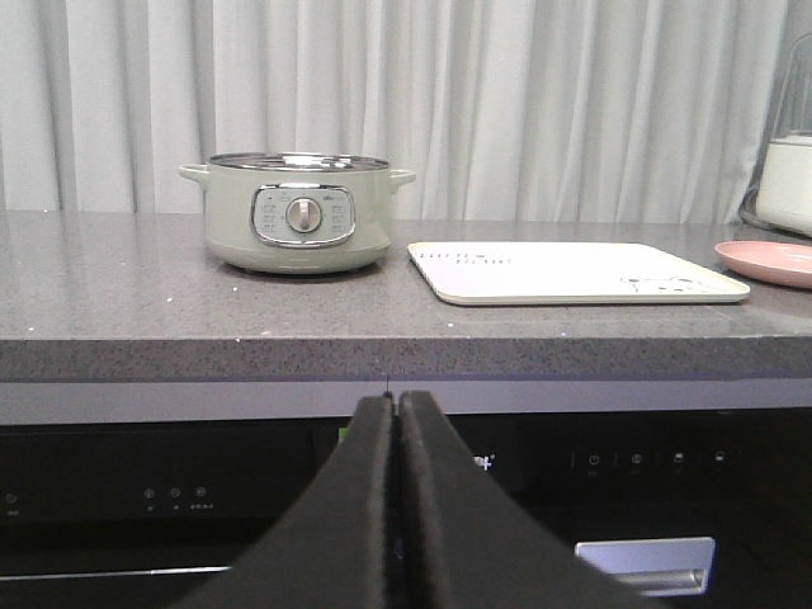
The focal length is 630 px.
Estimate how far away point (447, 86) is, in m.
1.12
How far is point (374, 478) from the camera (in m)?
0.09
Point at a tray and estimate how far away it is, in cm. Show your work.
Position in the image: (577, 269)
Endpoints: (421, 274), (721, 274)
Size in pixels = 721 − 421 = 300 px
True size ≈ 38.1 cm
Depth = focal length × true size / size in pixels = 630 × 38.1 / 300 = 80.0 cm
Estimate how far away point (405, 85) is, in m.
1.15
